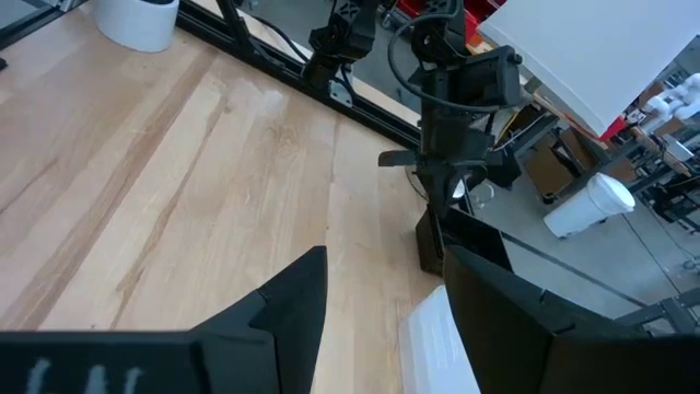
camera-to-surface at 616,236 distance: 396.7 centimetres.
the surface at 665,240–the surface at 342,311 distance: 629.0 centimetres.
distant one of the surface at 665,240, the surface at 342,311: The surface at 665,240.
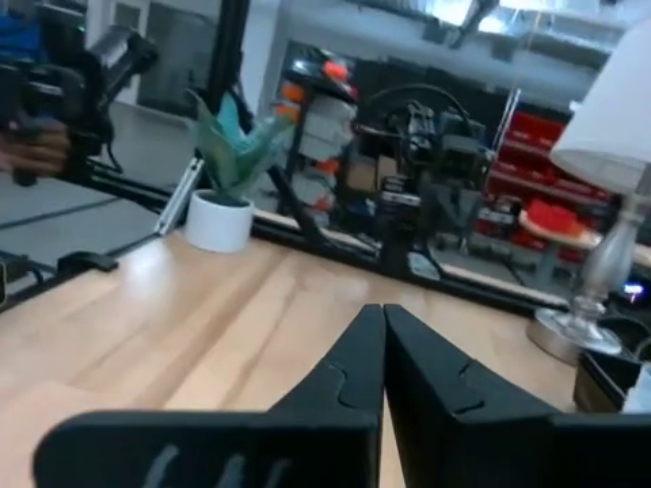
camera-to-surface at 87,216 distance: 68.4 centimetres.
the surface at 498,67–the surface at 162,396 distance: 494.2 centimetres.
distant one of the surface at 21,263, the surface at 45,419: The surface at 21,263.
